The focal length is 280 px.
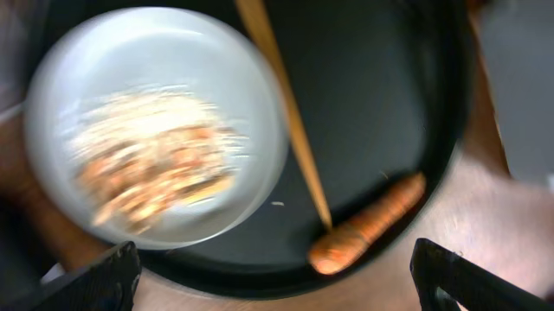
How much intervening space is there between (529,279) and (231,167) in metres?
0.331

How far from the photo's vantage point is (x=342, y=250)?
242 millimetres

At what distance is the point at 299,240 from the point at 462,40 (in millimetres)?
240

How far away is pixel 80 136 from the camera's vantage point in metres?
0.227

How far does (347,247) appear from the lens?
24.3cm

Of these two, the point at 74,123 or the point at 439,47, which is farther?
the point at 439,47

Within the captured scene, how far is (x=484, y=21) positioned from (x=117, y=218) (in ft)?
1.222

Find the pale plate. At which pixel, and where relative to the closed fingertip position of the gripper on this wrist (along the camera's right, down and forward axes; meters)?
[156,78], offset (-0.100, -0.098, 0.136)

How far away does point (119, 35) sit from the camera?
0.224 metres

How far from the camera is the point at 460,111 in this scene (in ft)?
0.867

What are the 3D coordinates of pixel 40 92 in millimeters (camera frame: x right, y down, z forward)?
(-192, -51, 224)

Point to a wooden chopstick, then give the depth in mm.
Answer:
(290, 112), 249 mm

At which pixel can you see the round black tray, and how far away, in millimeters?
(398, 78), 255 millimeters

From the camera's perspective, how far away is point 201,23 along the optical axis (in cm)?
23.0

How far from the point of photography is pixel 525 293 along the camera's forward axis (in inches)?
2.37

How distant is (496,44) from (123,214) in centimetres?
36.6

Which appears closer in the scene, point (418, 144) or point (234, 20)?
point (234, 20)

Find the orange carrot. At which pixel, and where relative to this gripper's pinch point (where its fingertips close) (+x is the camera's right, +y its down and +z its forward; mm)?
(367, 224), offset (82, 28, 160)

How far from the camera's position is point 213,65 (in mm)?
235

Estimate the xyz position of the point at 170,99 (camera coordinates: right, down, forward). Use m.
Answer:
(-0.089, -0.047, 0.232)
